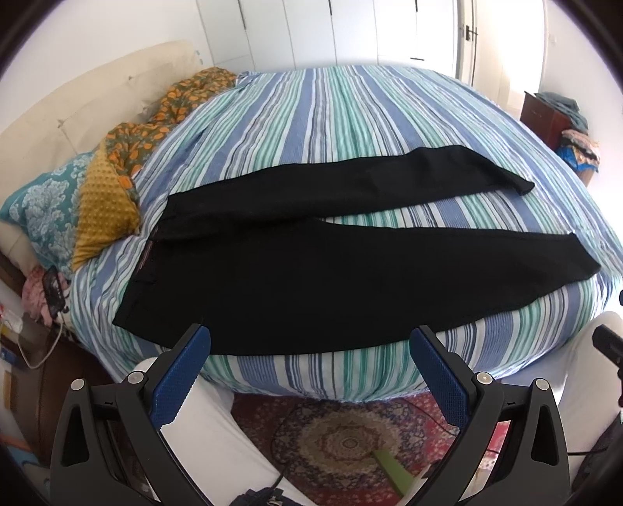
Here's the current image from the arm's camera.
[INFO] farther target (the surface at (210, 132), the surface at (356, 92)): the surface at (356, 92)
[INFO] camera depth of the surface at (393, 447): 49cm
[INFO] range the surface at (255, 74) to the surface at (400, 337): 172cm
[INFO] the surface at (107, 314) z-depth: 32cm
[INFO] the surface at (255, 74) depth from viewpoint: 123cm
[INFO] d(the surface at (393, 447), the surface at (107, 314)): 77cm
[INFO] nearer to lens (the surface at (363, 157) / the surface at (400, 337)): the surface at (400, 337)
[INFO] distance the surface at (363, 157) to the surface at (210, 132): 53cm
